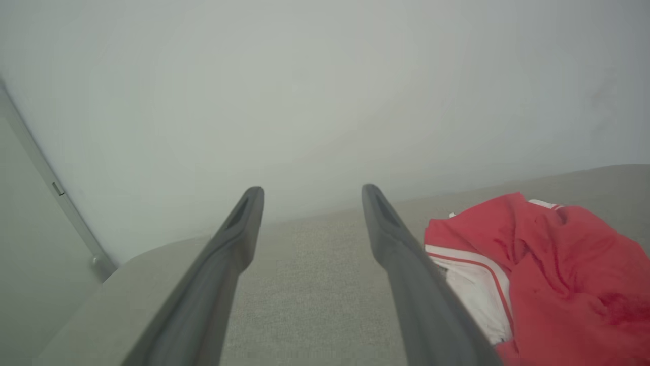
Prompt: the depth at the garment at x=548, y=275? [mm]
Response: about 211 mm

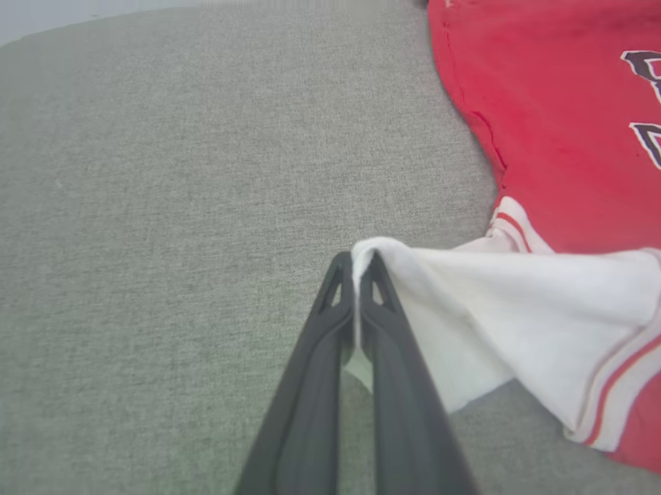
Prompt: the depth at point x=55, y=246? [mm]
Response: about 173 mm

